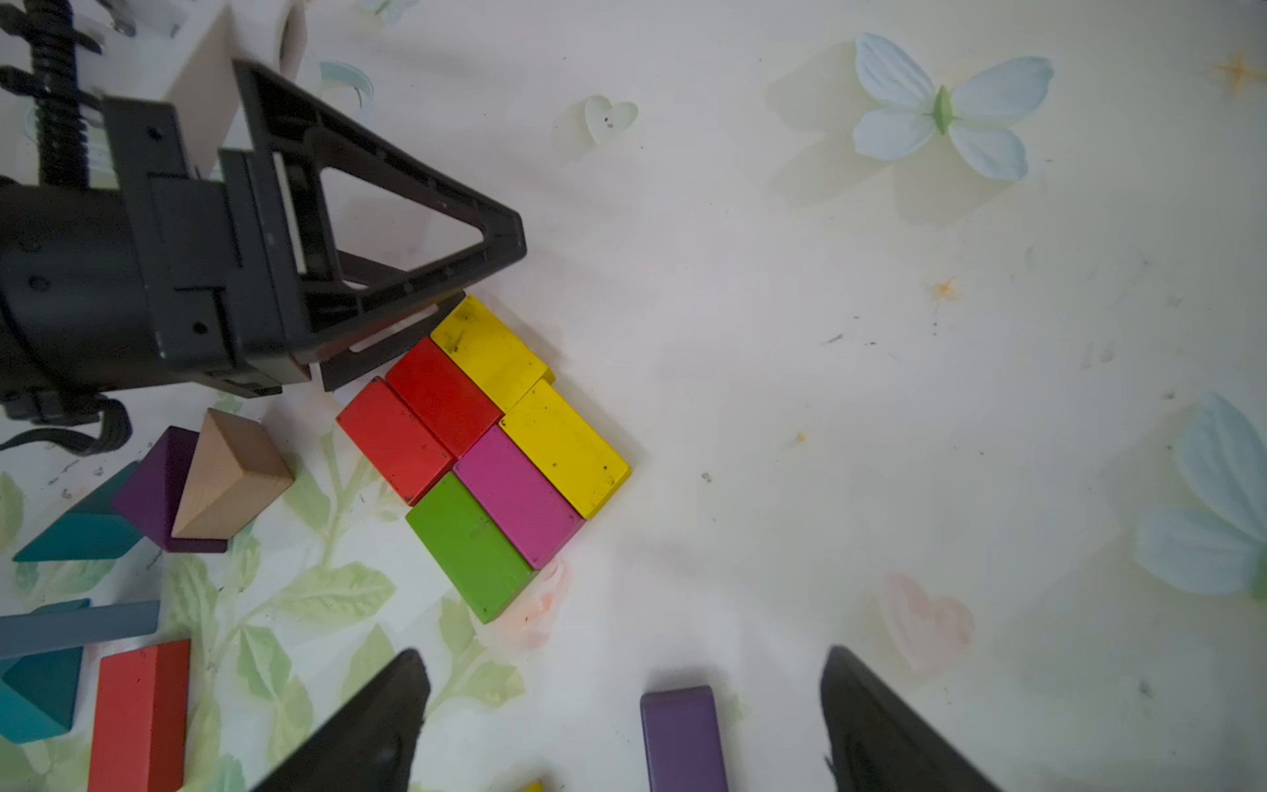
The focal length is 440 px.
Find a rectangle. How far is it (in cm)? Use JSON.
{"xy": [477, 556], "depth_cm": 19.7}
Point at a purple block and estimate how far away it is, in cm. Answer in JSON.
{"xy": [534, 515], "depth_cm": 19.9}
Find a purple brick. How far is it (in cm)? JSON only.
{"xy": [680, 713], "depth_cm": 17.5}
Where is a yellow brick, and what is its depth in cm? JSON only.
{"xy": [587, 471], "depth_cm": 20.2}
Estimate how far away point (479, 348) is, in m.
0.22
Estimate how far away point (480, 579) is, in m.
0.20
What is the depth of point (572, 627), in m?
0.20
